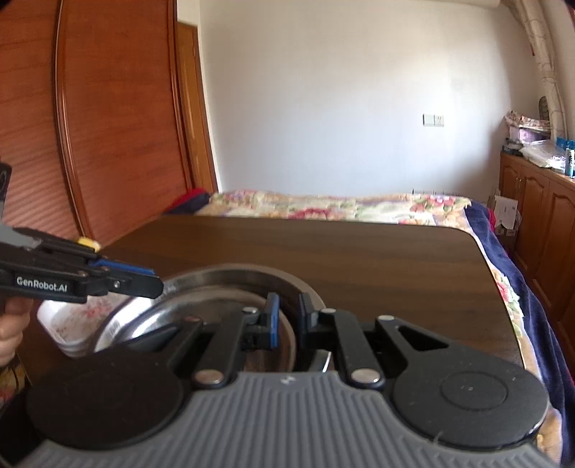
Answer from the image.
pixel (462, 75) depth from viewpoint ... 139.1 centimetres
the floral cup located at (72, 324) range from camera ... 21.2 centimetres
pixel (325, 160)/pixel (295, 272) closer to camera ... pixel (295, 272)
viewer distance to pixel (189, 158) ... 137.1 centimetres
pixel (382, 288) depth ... 27.0 centimetres
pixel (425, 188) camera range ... 187.6 centimetres
